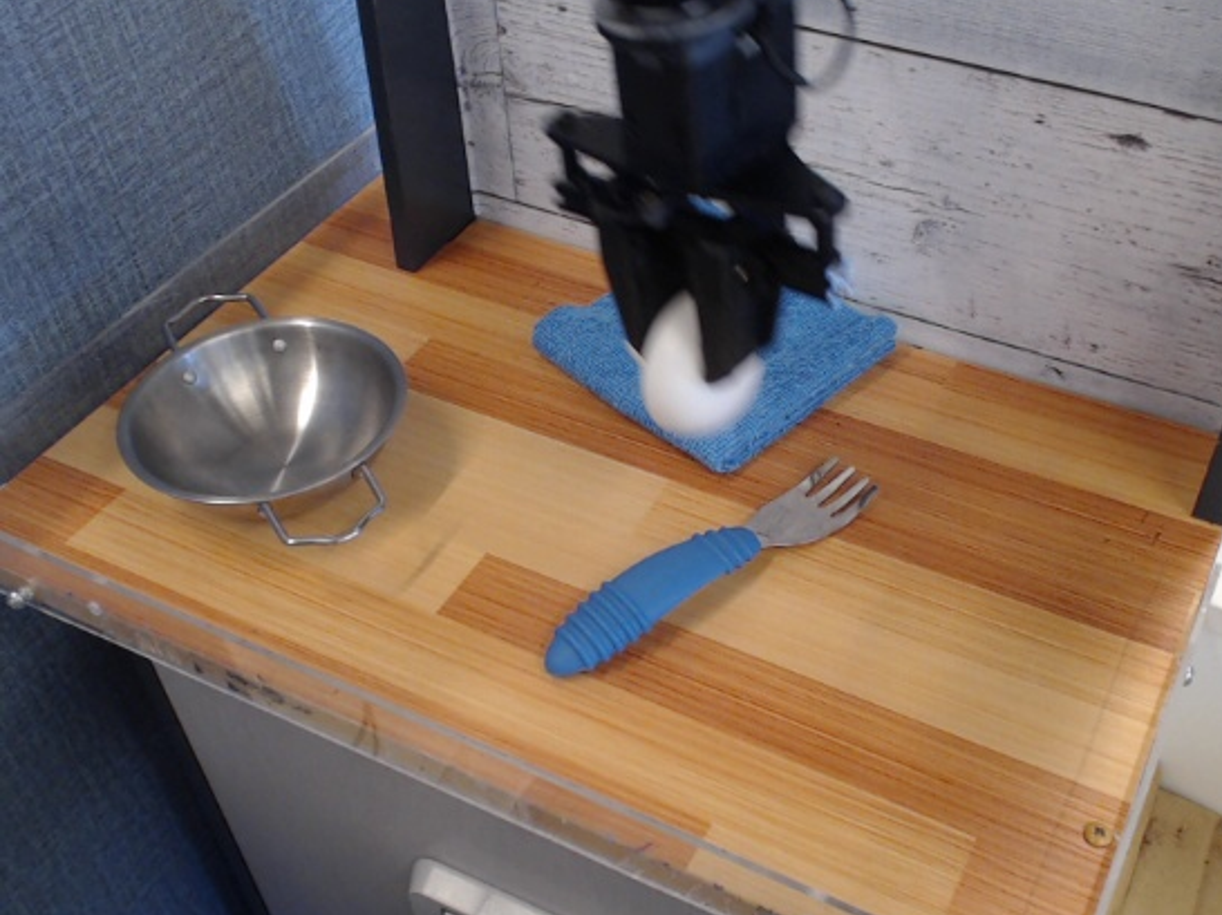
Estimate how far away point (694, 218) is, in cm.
39.0
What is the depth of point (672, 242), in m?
0.40
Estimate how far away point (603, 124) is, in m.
0.40
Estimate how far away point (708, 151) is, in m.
0.36
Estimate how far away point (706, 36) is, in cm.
33.7
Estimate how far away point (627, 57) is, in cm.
35.4
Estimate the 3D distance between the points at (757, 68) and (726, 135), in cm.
2.0
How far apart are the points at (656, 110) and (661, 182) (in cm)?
2.0
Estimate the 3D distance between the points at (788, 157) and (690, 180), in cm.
3.0
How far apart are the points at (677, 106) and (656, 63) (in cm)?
1.2
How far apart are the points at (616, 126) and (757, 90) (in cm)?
5.0
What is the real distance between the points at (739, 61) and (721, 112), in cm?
1.4
